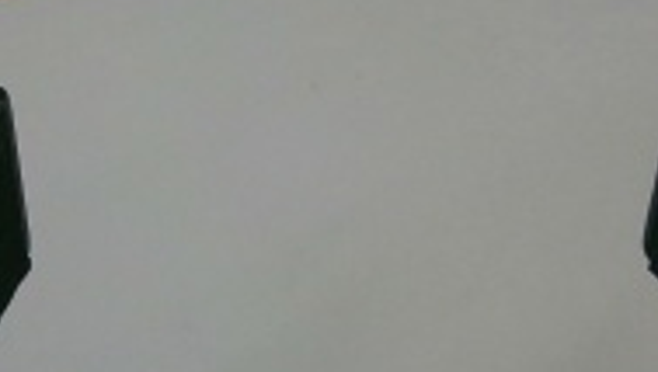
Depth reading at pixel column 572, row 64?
32.8 centimetres
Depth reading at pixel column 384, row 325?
22.8 centimetres
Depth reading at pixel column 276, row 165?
29.2 centimetres
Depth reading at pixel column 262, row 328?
23.1 centimetres
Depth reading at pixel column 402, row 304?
23.4 centimetres
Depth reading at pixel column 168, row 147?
30.6 centimetres
